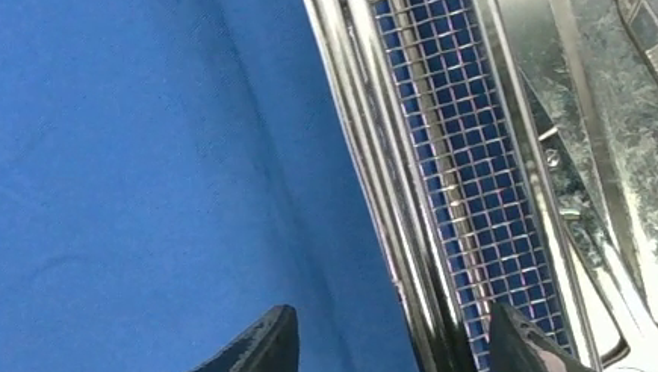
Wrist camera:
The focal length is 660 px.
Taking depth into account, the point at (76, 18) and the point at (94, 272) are 75 millimetres apart.
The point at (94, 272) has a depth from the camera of 203 millimetres.
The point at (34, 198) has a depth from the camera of 205 millimetres.
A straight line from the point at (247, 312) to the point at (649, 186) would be 126 millimetres long.
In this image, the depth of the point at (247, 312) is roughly 200 millimetres.
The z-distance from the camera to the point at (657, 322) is 182 millimetres.
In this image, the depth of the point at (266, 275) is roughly 199 millimetres.
